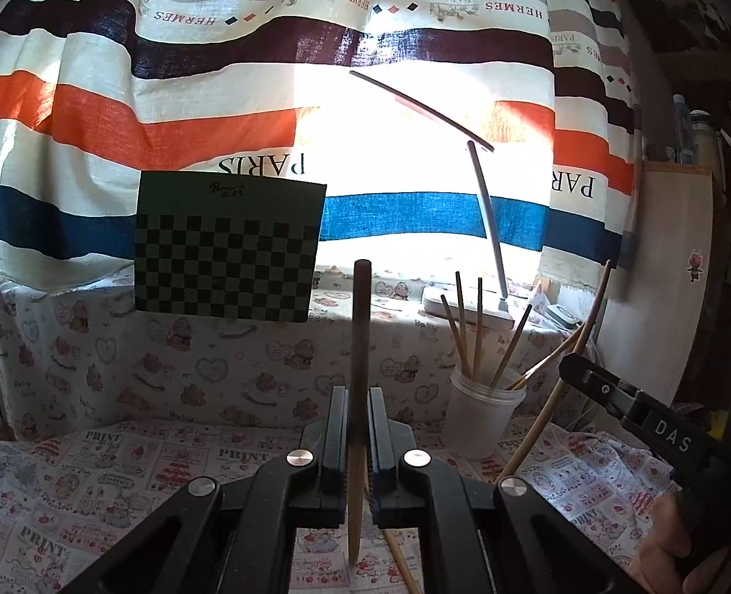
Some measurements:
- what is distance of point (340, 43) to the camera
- 33.3 cm
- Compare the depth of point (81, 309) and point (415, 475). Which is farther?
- Point (81, 309)
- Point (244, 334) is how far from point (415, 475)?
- 27.4 cm
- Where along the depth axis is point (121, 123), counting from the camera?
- 22.5 cm
